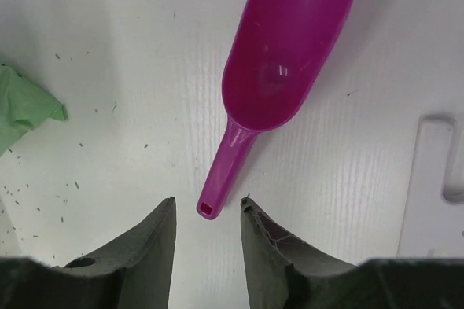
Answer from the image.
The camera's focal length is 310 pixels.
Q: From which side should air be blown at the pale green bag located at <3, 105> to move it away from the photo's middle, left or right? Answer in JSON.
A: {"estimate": "right"}
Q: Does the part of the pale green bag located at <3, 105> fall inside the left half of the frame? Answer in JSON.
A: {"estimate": "yes"}
